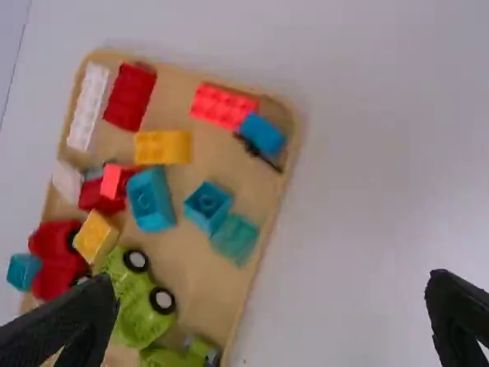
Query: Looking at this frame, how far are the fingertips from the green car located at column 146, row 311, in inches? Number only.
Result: 10.2
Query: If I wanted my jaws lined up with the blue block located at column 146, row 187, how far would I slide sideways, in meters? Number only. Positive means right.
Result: -0.120
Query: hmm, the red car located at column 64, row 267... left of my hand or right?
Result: left
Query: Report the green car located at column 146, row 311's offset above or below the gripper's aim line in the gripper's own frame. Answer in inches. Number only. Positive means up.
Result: -7.1
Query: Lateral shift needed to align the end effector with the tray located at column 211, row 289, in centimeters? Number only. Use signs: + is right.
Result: -5.8
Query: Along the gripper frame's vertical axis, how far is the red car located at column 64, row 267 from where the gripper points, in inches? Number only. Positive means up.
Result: -6.7
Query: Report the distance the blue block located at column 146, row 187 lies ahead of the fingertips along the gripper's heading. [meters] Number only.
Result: 0.203
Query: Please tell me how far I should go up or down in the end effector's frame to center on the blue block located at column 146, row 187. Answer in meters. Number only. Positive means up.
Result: -0.078
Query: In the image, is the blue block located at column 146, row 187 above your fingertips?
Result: yes
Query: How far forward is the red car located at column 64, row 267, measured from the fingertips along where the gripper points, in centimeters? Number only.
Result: 19.2
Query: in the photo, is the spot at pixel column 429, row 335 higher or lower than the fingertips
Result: lower
